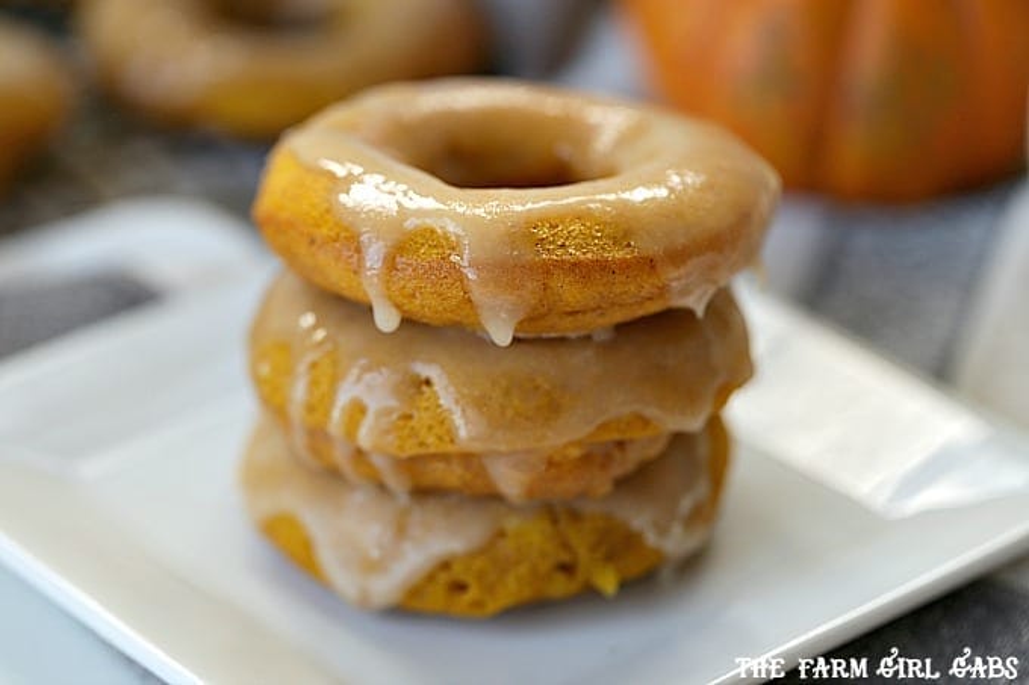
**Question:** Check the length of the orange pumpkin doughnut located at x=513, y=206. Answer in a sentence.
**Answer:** The longest visible dimension of the orange pumpkin doughnut located at x=513, y=206 is 79 millimeters.

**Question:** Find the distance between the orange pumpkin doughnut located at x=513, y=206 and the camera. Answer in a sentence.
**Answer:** In this image, the depth of the orange pumpkin doughnut located at x=513, y=206 is roughly 346 millimeters.

